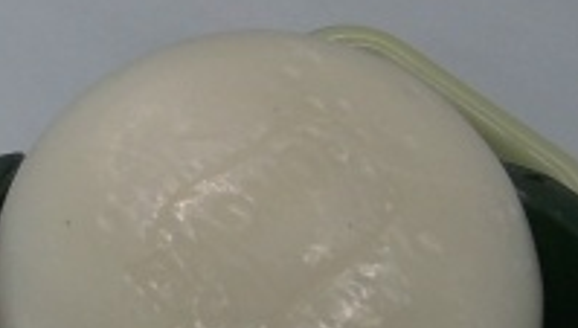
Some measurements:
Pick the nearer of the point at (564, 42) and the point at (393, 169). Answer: The point at (393, 169)
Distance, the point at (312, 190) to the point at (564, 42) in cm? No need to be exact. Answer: 17cm
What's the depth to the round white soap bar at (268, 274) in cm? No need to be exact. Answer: 7cm
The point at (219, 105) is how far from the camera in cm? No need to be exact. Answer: 8cm
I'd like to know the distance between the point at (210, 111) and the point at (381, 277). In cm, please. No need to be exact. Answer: 3cm
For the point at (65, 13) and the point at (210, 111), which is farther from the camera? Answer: The point at (65, 13)
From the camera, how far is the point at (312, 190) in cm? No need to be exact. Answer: 7cm
